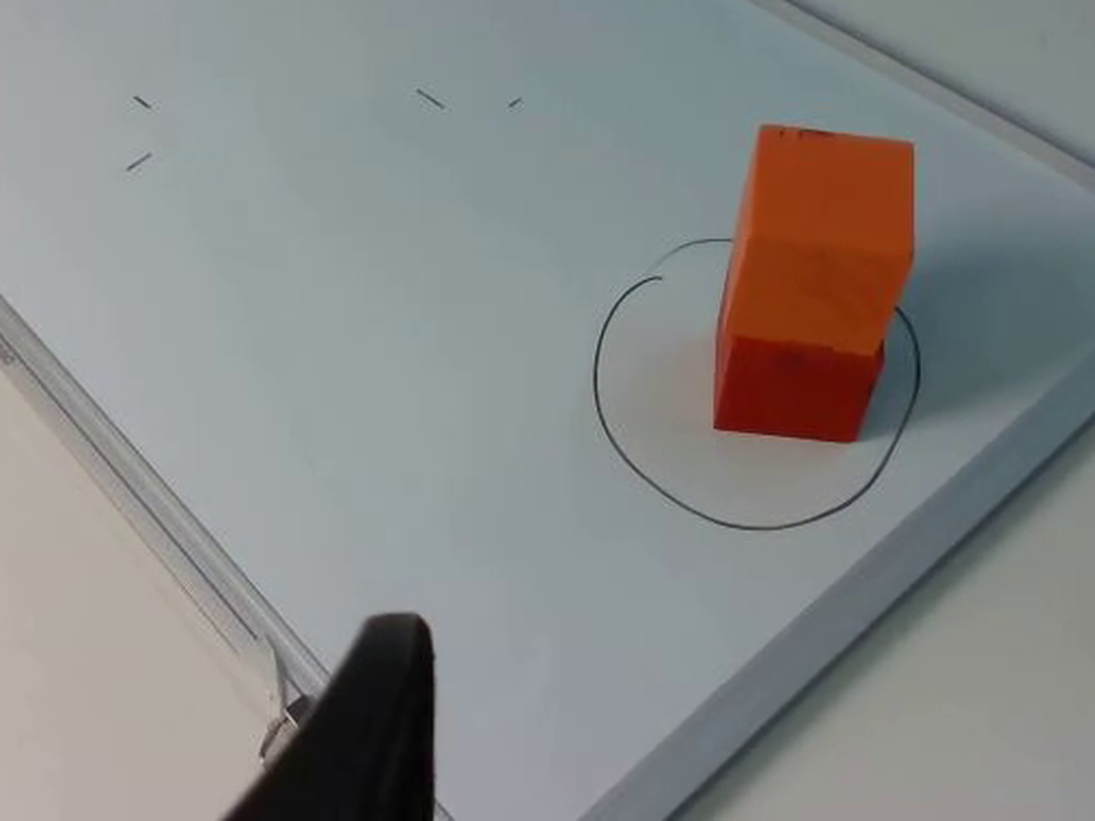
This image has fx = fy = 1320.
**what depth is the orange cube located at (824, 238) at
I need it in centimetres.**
~40 cm

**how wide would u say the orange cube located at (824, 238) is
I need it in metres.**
~0.05 m

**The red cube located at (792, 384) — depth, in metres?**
~0.45 m

